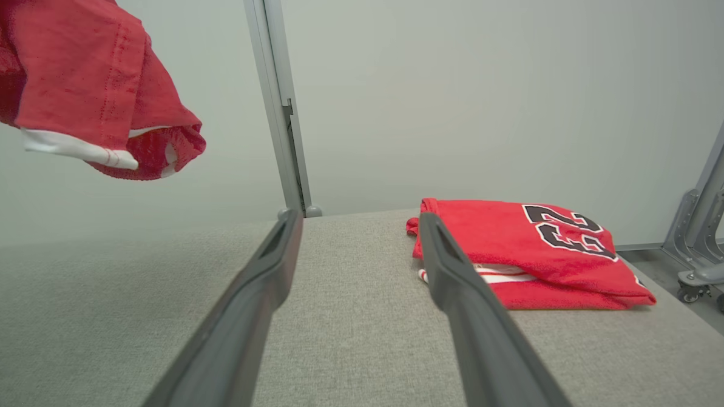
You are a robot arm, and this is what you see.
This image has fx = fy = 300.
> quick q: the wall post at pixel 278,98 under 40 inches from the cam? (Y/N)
Y
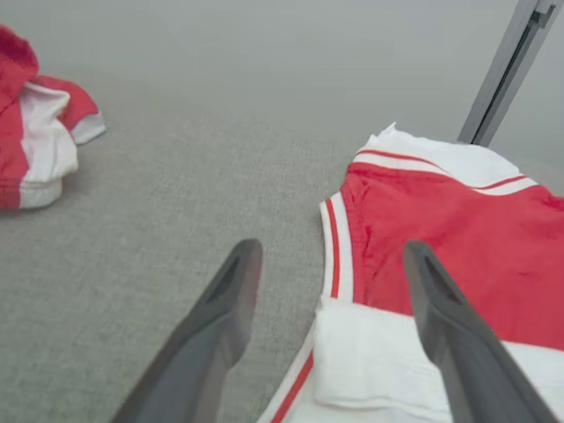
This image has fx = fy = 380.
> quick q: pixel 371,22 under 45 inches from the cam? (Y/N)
Y
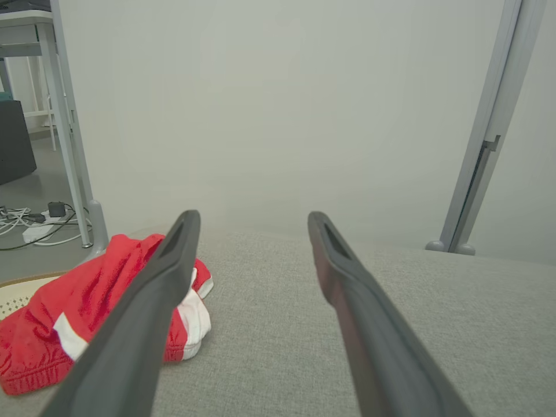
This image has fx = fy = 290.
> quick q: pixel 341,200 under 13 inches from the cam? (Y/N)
N
